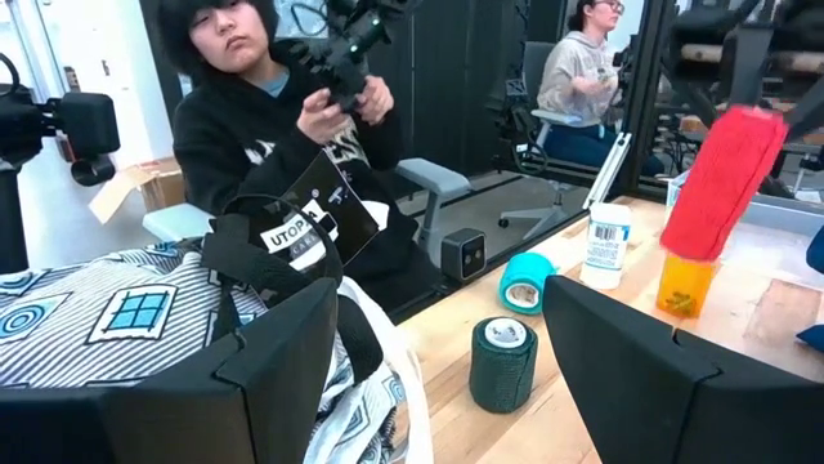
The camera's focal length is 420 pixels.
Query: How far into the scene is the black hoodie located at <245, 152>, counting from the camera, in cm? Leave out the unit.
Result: 65.6
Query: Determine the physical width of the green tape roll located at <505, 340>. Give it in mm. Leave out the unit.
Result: 43
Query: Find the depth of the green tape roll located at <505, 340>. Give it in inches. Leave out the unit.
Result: 11.3
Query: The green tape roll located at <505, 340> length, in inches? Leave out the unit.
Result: 2.6
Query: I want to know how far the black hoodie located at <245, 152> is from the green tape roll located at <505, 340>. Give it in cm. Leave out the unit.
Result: 53.0
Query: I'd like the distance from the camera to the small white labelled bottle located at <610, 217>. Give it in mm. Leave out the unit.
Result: 440
